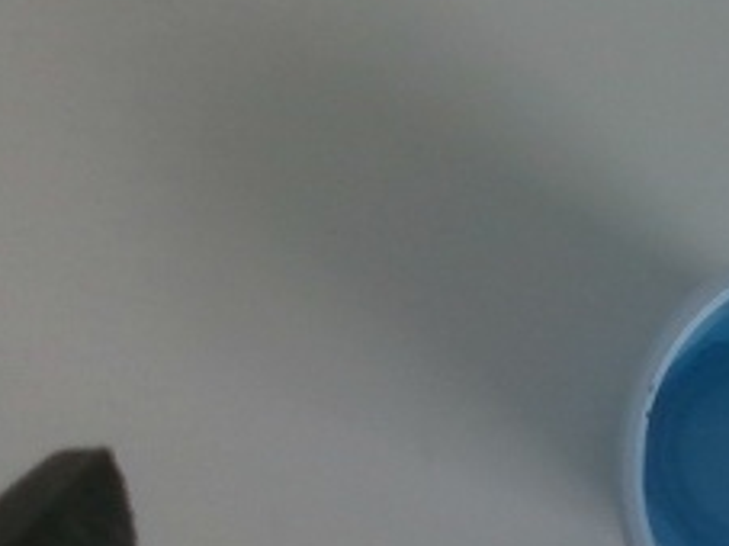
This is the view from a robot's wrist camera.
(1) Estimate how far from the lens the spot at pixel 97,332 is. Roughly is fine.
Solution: Roughly 30 cm.
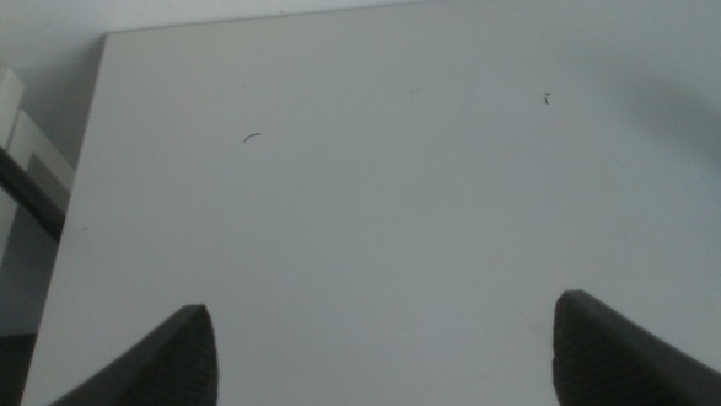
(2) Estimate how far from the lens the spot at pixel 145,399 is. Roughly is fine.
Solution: Roughly 9 cm.
